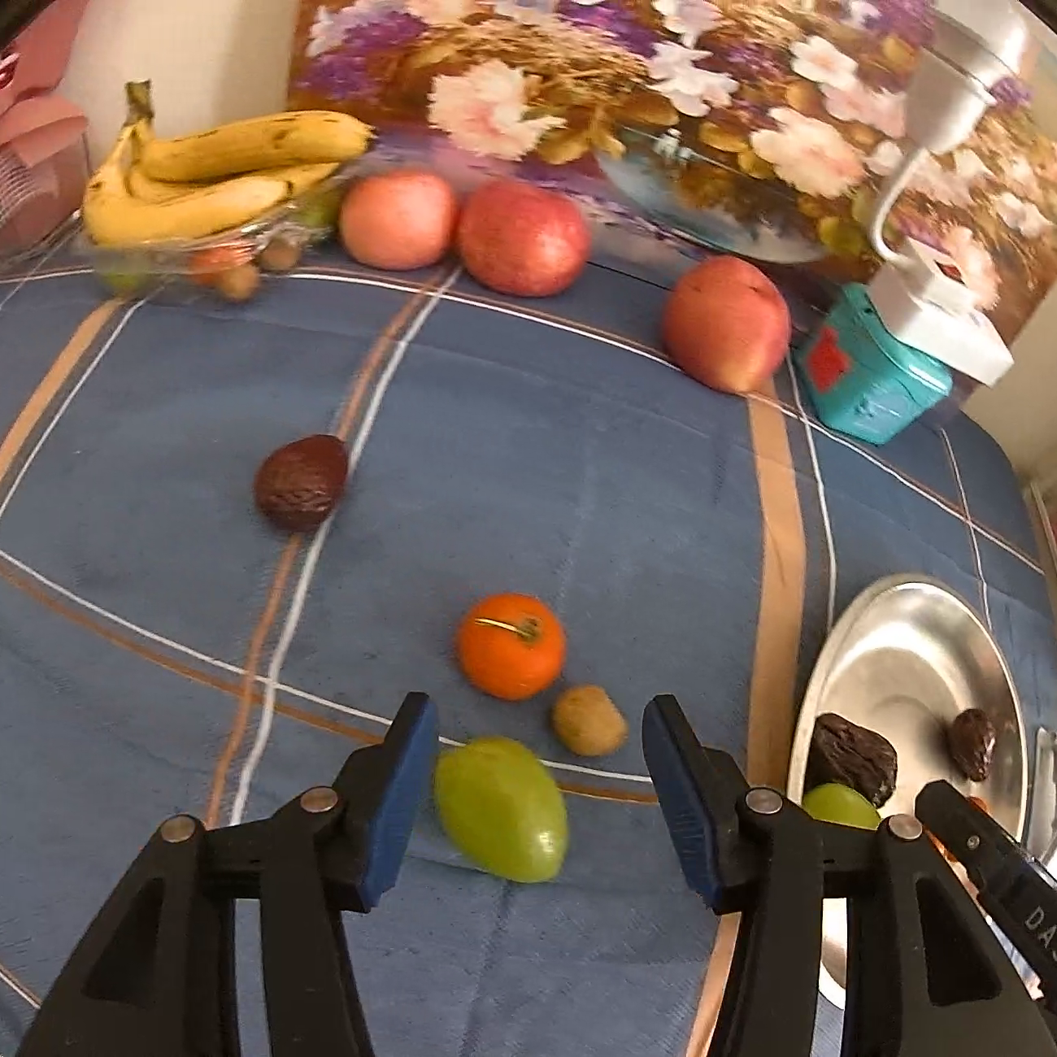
Grasp planning: width of the tangerine at [511, 645]?
Answer:
0.036 metres
Grasp planning: width of the small brown fruit at [590, 720]?
Answer:
0.022 metres
Who's farther from the camera here, the dark date at [300, 482] or the green grape at [501, 807]?
Answer:
the dark date
closer one? the teal box at [865, 383] / the tangerine at [511, 645]
Answer:
the tangerine
Next, the distance between the teal box at [865, 383] and the small brown fruit at [590, 720].
Answer:
0.255 metres
